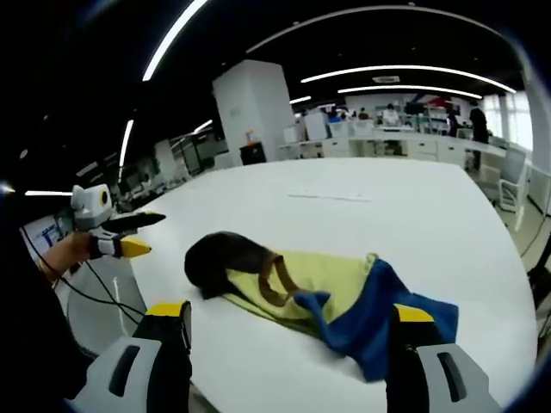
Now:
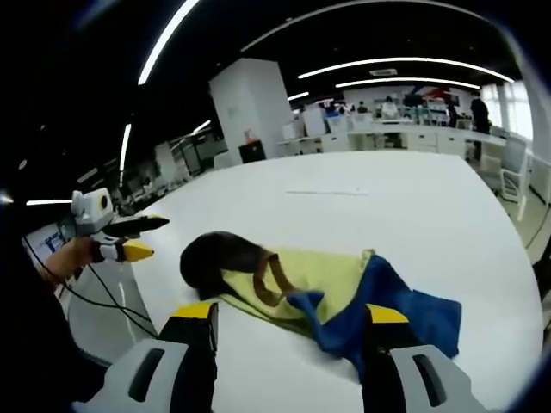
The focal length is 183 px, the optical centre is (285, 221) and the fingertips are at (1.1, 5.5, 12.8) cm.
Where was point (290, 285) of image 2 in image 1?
[295, 286]
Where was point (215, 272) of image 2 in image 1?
[221, 271]
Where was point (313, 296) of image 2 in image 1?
[320, 297]
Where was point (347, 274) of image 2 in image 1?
[351, 276]
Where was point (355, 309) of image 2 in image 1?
[359, 309]
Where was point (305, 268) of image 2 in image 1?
[309, 270]
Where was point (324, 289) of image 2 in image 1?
[330, 290]
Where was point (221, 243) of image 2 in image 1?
[227, 244]
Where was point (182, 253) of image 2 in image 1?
[187, 252]
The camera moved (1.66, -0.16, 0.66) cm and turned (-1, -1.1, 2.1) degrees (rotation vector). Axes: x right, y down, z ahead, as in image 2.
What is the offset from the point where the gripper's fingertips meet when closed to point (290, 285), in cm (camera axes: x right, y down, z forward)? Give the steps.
In image 1: (295, 286)
Lens distortion: small
With the camera's turn undone = (295, 286) rotated by (1, 1.1, -2.1) degrees = (301, 282)
Disparity in x = 301 - 290 = 11 px
Pixels from centre = 301 - 285 = 16 px
Depth = (focal length * move right - pixels from centre * move ahead) / disparity = (183 * 1.66 - 16 * 0.66) / 11 = (303.78 - 10.56) / 11 = 293.22 / 11 = 26.7 cm
Right of the camera ≈ 0.7 cm
Down from the camera ≈ 9.7 cm
From the fingertips = (right, down, depth) - fingertips = (0.7, 9.7, 26.7) - (1.1, 5.5, 12.8) = (-0.4, 4.2, 13.9) cm
Between the fingers? no
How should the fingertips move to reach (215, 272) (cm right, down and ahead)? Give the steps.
In image 1: (221, 271)
Lens distortion: small
With the camera's turn undone = (221, 271) rotated by (1, 1.1, -2.1) degrees = (227, 269)
Disparity in x = 227 - 215 = 12 px
Pixels from centre = 227 - 285 = -58 px
Depth = (focal length * move right - pixels from centre * move ahead) / disparity = (183 * 1.66 - (-58) * 0.66) / 12 = (303.78 - (-38.28)) / 12 = 342.06 / 12 = 28.5 cm
Right of the camera ≈ -11.8 cm
Down from the camera ≈ 8.6 cm
From the fingertips = (right, down, depth) - fingertips = (-11.8, 8.6, 28.5) - (1.1, 5.5, 12.8) = (-12.9, 3.1, 15.7) cm
Between the fingers? no
